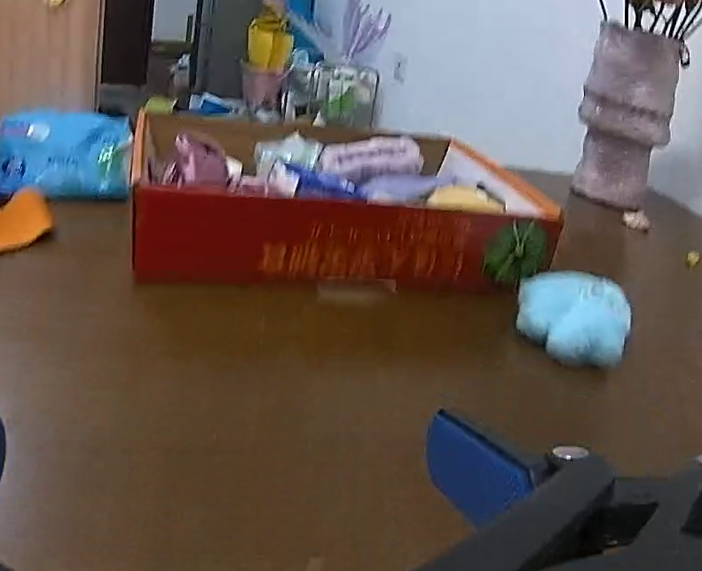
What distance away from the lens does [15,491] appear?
0.798 feet

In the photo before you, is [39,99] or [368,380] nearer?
[368,380]

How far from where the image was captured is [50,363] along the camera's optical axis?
12.96 inches

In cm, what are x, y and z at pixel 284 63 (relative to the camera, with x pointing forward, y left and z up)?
(270.3, 26.4, 94.2)

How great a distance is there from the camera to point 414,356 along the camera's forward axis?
1.352 ft

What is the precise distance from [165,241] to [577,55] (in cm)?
111.5

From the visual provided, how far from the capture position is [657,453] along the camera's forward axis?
1.179 feet

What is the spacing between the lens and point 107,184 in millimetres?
542

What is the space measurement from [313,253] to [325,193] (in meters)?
0.110

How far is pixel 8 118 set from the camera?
0.513 metres

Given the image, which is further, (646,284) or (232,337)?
(646,284)

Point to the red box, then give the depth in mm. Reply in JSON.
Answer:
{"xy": [336, 254], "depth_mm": 458}

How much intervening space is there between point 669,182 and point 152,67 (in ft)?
13.880

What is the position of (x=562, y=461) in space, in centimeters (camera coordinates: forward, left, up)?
(10.2, -3.5, -2.8)

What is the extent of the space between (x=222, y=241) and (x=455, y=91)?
1460 millimetres

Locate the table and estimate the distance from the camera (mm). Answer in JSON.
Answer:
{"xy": [221, 369], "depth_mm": 359}

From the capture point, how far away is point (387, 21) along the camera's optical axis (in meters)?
2.189

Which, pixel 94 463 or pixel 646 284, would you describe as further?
pixel 646 284

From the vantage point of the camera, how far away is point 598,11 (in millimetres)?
1174
